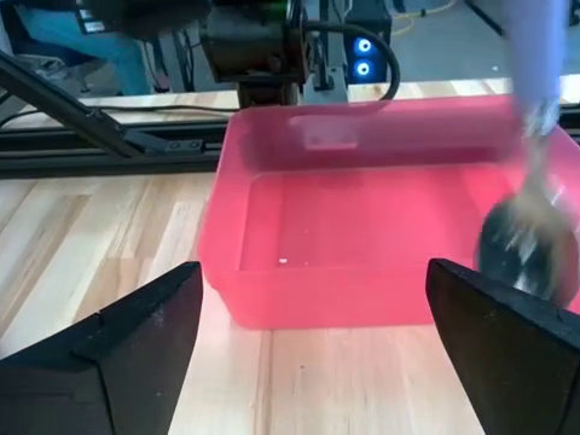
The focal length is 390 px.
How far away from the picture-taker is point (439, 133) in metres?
0.35

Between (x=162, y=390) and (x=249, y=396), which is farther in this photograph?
(x=249, y=396)

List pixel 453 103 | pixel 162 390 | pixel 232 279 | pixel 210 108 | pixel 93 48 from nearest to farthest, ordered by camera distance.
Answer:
pixel 162 390 → pixel 232 279 → pixel 453 103 → pixel 210 108 → pixel 93 48

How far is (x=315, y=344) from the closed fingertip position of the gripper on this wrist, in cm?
14.9

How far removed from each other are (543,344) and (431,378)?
171mm

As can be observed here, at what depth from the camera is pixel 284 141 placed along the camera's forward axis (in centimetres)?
36.1

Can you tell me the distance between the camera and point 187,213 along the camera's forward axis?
1.135ft

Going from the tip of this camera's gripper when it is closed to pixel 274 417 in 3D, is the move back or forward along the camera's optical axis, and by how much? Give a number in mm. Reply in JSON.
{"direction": "forward", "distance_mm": 104}

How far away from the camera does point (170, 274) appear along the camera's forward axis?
0.10 meters

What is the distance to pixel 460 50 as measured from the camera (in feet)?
9.13

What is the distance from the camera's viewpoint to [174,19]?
0.369 ft

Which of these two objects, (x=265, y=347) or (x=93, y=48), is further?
(x=93, y=48)

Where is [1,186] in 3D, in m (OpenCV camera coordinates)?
(-0.294, -0.031, 0.395)

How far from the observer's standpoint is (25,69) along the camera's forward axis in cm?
33.6

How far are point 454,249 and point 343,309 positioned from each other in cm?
11.5

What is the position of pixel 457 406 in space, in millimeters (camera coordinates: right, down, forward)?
(90, 102, 212)

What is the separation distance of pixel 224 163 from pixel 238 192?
0.04 metres

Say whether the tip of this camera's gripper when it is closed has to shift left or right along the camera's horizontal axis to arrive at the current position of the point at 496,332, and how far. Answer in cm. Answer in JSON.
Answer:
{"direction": "right", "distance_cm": 3.4}

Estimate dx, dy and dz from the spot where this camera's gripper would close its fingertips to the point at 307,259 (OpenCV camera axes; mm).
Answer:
(3, 14, 187)

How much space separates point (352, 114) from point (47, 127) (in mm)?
371

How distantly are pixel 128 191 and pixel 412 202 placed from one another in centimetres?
26.2

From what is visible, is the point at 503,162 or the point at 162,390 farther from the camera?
the point at 503,162

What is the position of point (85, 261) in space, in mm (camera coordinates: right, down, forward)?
(-162, 35, 310)

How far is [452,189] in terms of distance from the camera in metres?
0.34

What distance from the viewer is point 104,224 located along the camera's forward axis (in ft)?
1.12

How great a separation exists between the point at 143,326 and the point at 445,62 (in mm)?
2983

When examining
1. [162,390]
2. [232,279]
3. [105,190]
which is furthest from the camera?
[105,190]
